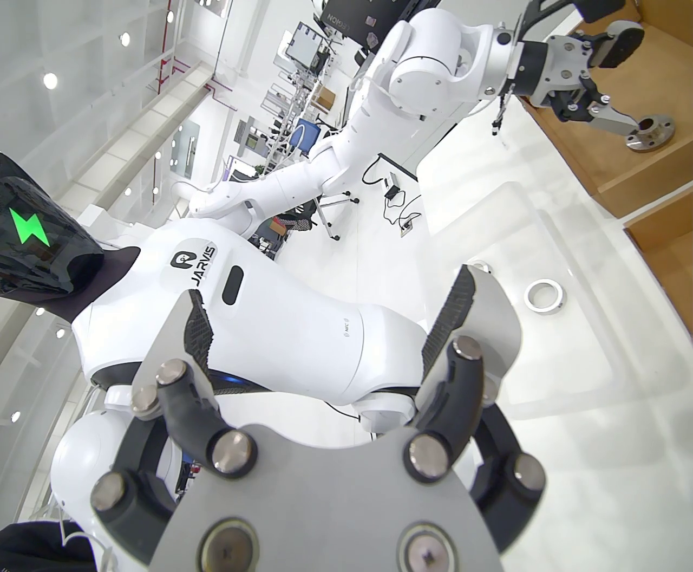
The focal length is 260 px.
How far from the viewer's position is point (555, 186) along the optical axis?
1.289 ft

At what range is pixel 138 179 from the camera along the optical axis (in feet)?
16.44

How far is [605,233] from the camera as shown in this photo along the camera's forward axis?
1.028 ft

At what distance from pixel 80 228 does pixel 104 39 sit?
579.5 centimetres

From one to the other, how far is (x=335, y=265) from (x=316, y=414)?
1568 mm

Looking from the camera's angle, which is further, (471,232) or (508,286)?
(471,232)

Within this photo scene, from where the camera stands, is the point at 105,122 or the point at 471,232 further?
the point at 105,122

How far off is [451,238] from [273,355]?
1.254 feet

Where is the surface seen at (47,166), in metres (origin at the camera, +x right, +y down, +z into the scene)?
(-4.109, -1.635, 3.520)

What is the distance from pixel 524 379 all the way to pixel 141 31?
22.687 feet

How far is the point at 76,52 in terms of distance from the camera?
131.10 inches

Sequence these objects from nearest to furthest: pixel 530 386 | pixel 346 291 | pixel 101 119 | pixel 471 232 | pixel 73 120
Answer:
1. pixel 530 386
2. pixel 471 232
3. pixel 346 291
4. pixel 73 120
5. pixel 101 119

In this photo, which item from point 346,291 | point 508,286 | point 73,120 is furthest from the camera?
point 73,120

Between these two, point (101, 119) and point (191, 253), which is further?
point (101, 119)

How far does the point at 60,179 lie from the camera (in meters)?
3.90

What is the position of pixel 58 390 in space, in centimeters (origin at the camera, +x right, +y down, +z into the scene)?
(-460.8, 189.2, 414.9)

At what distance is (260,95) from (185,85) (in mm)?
1516

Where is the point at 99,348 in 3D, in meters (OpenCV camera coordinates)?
(-0.313, 0.094, 0.343)

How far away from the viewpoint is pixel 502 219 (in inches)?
17.66

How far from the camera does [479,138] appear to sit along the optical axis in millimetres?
583

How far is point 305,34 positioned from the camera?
3864 millimetres

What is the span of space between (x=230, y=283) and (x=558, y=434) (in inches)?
18.76

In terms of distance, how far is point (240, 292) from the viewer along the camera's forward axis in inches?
15.81
